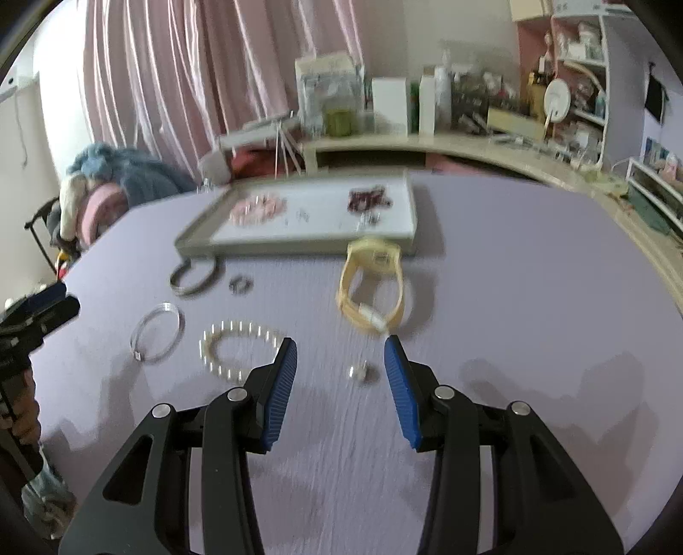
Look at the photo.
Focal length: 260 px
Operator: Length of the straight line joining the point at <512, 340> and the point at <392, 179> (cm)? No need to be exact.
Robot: Around 30 cm.
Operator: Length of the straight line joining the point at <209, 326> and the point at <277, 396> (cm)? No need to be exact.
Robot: Around 17 cm.
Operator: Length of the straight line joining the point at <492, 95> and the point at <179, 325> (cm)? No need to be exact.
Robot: Around 117 cm.
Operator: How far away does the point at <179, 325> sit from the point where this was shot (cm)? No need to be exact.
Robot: Its depth is about 22 cm.
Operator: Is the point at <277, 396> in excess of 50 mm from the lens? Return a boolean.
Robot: True
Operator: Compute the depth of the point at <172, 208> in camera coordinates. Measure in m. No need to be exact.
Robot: Maybe 0.49 m.
